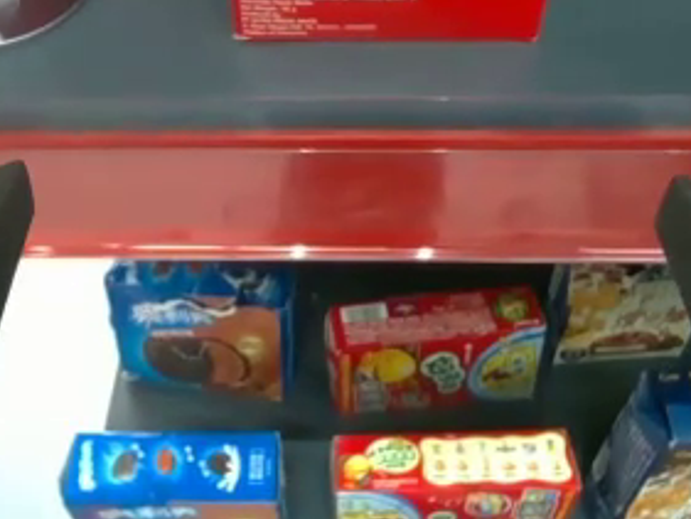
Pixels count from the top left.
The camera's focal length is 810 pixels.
<question>Is the point at (537,180) nearer to the camera than the point at (411,316), or the other way round? Format: JSON</question>
<answer>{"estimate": "point at (537,180)"}</answer>
<question>Is the point at (350,158) out past 40 cm from the camera? Format: JSON</question>
<answer>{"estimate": false}</answer>
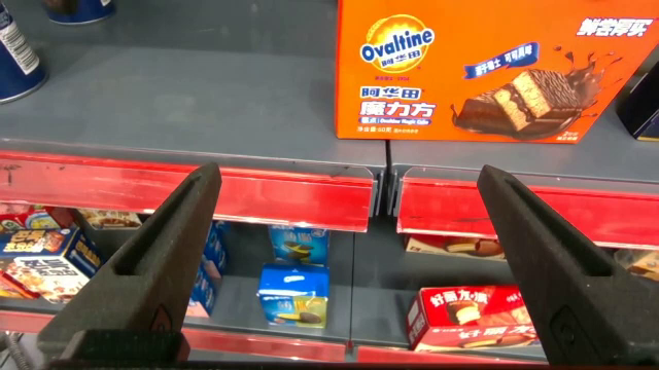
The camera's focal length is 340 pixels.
<question>Is the grey shelf at (185,104) nearer to the camera than the point at (394,83), or the other way round? Format: JSON</question>
<answer>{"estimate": "point at (394,83)"}</answer>
<question>Is the point at (293,256) out past 76 cm from the camera? Format: JSON</question>
<answer>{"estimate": false}</answer>
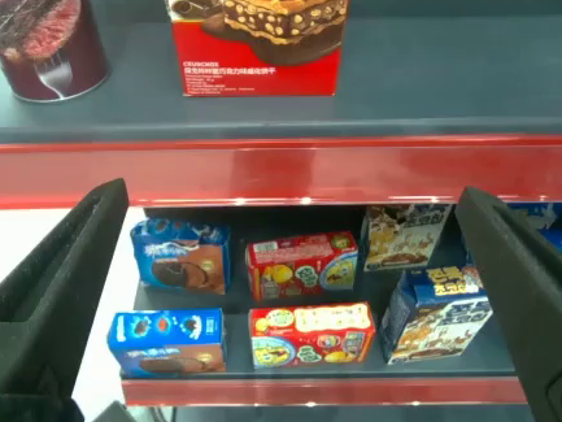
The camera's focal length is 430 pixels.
<question>Is the point at (291,190) nearer to the camera than the point at (251,313), or the other way round? Format: JSON</question>
<answer>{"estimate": "point at (291,190)"}</answer>
<question>Is the point at (545,416) out past 4 cm from the camera? Format: JSON</question>
<answer>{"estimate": true}</answer>
